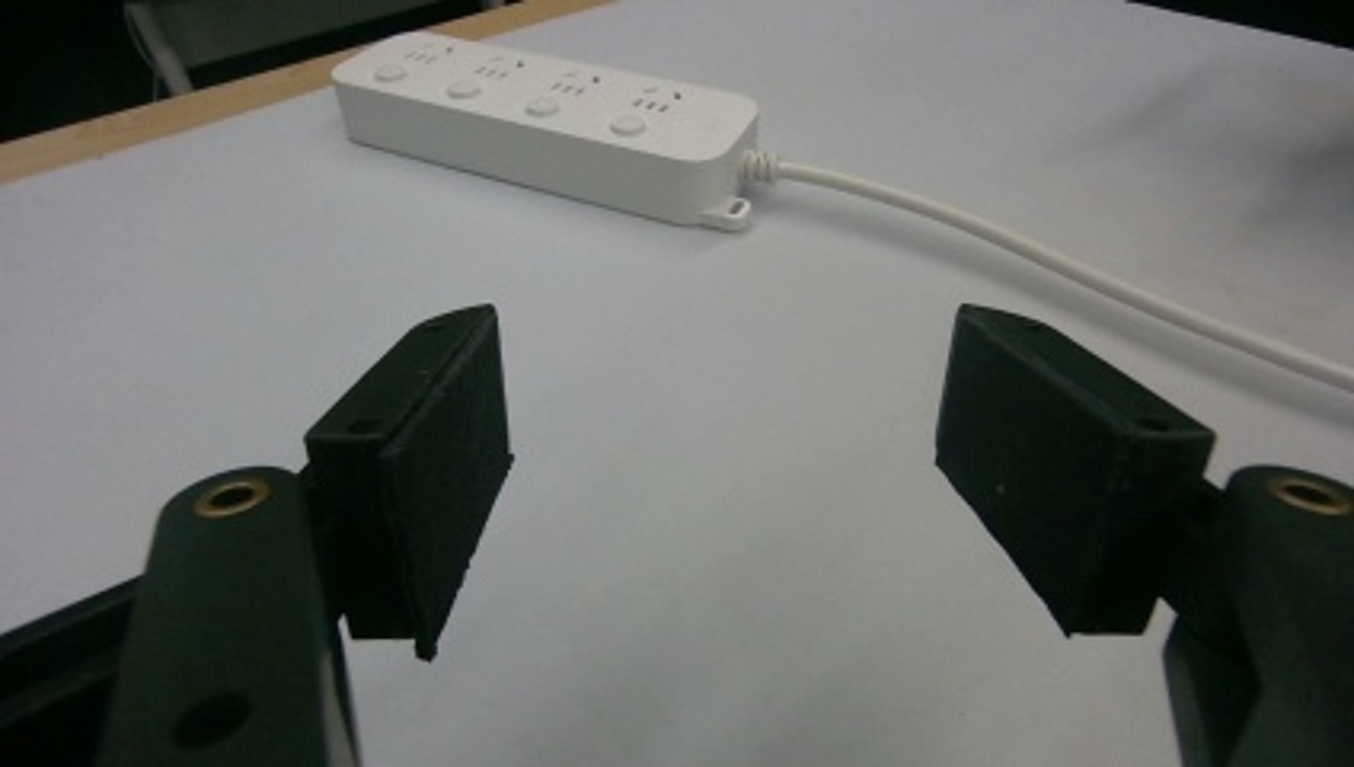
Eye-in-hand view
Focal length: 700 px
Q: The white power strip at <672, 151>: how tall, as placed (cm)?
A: 3.5
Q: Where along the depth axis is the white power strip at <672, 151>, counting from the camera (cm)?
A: 28.0
